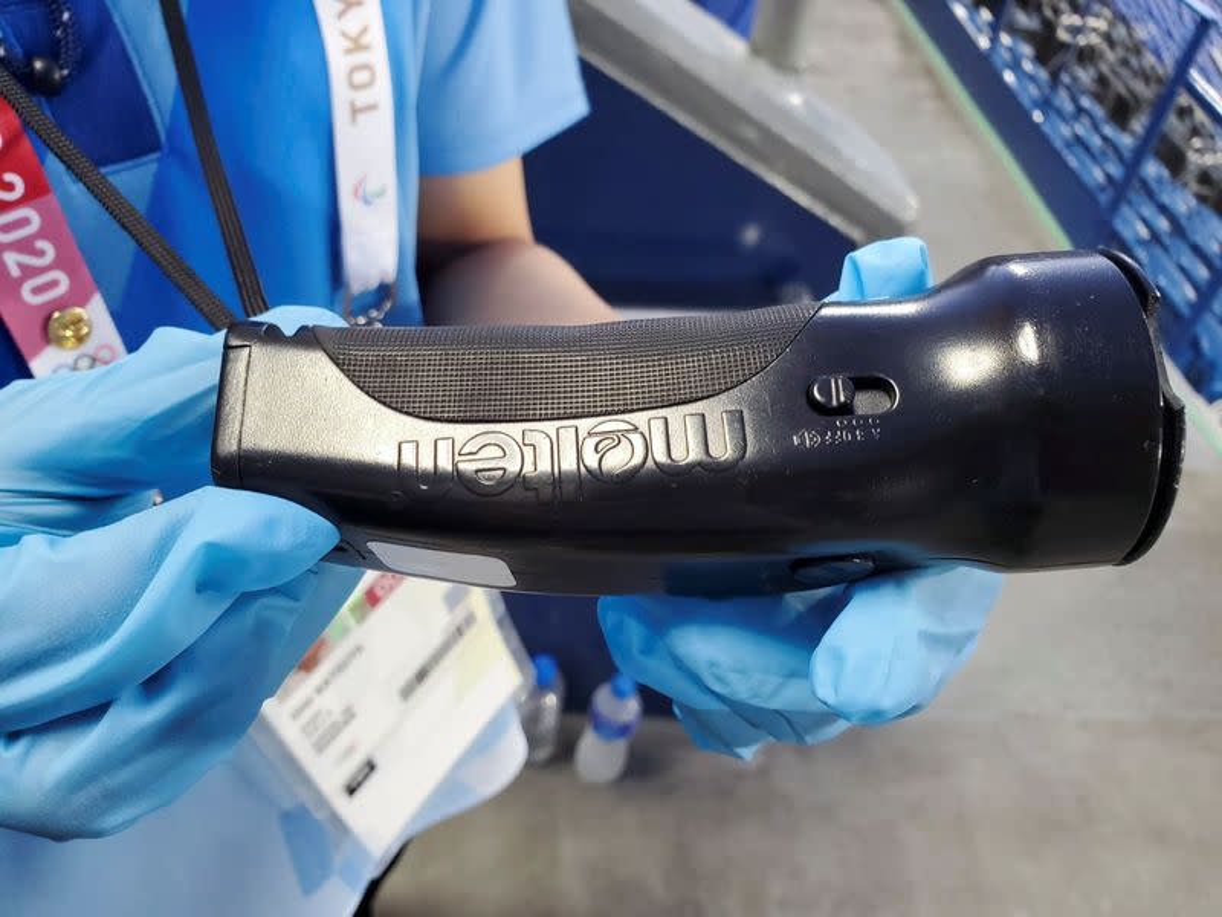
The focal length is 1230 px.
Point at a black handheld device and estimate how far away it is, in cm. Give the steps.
Pixel: (724, 436)
Edges: (213, 459), (1183, 421)
Size in pixels = √((1183 - 213)² + (459 - 421)²) = 971 px
Physical size ≈ 20.4 cm
Depth = focal length × physical size / size in pixels = 1230 × 20.4 / 971 = 25.8 cm
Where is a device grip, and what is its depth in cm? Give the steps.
Pixel: (561, 364)
Edges: (345, 373), (799, 332)
Size in pixels = √((799 - 345)² + (373 - 332)²) = 456 px
Physical size ≈ 9.8 cm
Depth = focal length × physical size / size in pixels = 1230 × 9.8 / 456 = 26.4 cm
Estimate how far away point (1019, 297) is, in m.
0.255
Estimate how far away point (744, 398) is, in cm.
25.9
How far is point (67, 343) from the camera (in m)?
0.333
